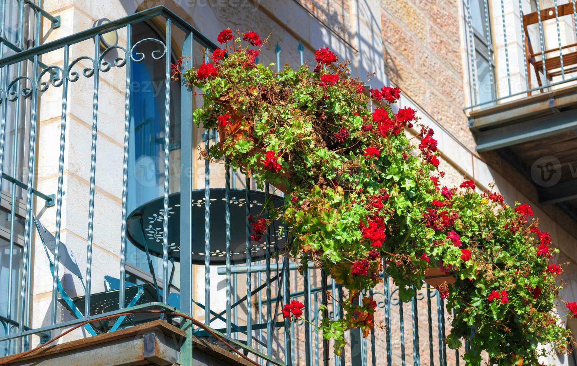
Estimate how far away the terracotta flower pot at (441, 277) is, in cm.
449.2
